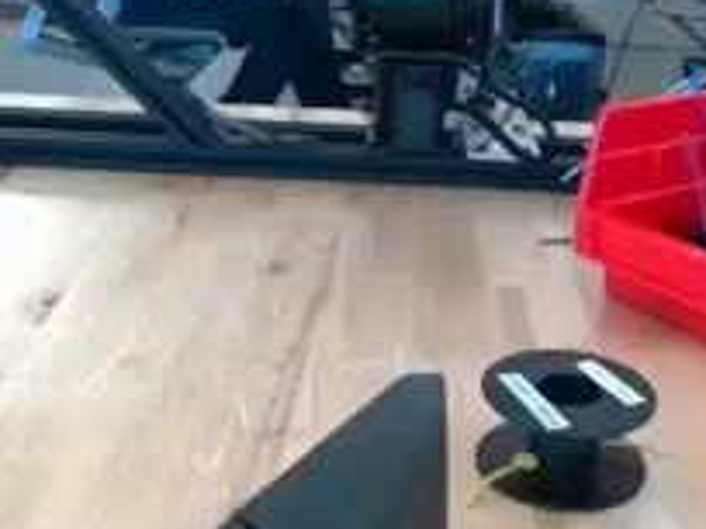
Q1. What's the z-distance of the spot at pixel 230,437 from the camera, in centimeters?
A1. 46.3 cm

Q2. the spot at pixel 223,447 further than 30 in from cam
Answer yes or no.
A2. no

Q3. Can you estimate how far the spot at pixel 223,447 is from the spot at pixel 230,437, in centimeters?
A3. 0.7 cm

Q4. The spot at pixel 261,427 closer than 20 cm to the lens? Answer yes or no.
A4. no

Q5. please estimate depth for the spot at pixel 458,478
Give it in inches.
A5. 17.0 in

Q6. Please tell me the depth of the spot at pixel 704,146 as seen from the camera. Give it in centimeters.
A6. 62.1 cm

